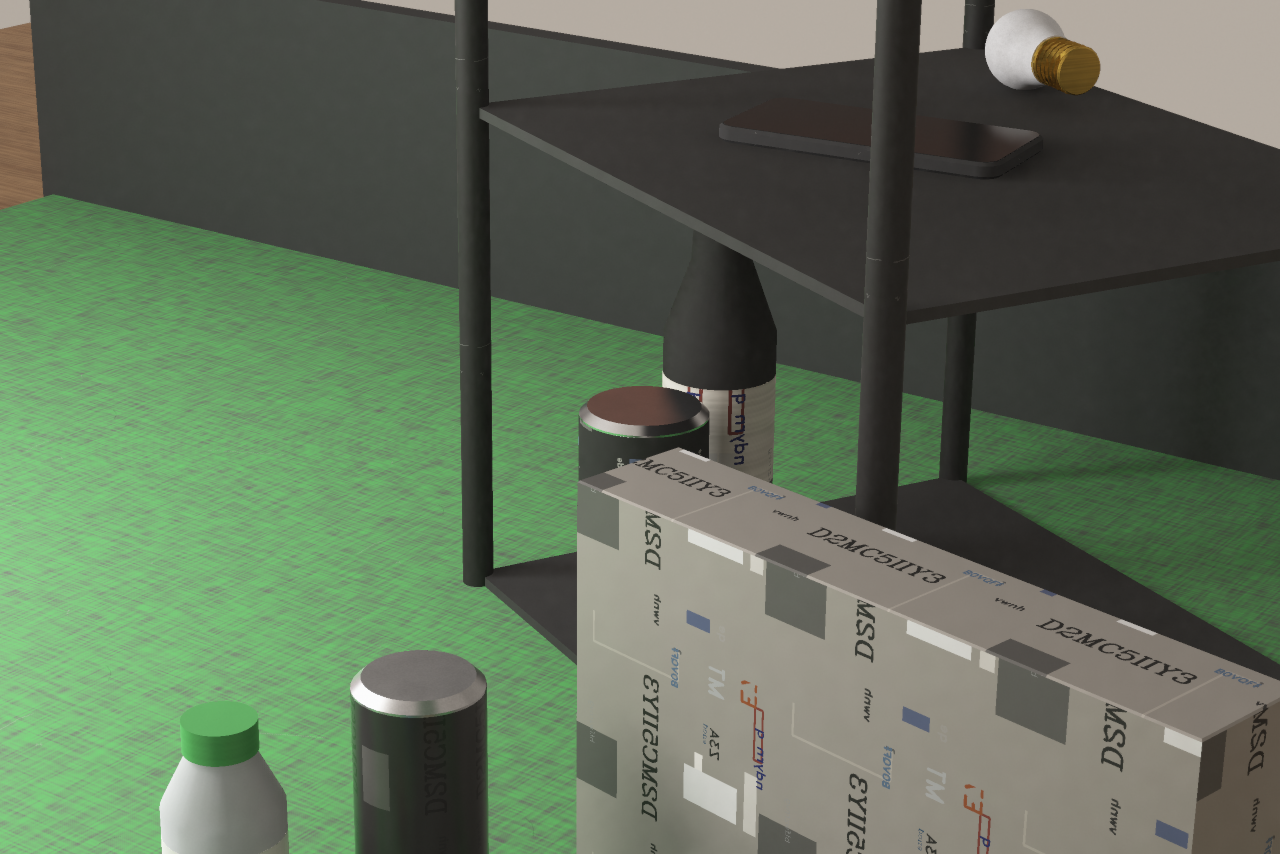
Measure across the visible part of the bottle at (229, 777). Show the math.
Actual size ≈ 3.9 cm
Opposite edges: (172, 777), (275, 777)
Apparent size = 275 - 172 = 103 px
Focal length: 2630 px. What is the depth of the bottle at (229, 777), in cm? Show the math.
Distance = focal length * actual size / apparent size = 2630 * 3.9 / 103 = 99.6 cm
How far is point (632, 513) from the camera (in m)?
1.03
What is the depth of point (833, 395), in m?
1.71
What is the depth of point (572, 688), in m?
1.31
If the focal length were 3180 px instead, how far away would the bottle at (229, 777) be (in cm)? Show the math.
Distance = focal length * actual size / apparent size = 3180 * 3.9 / 103 = 120.4 cm
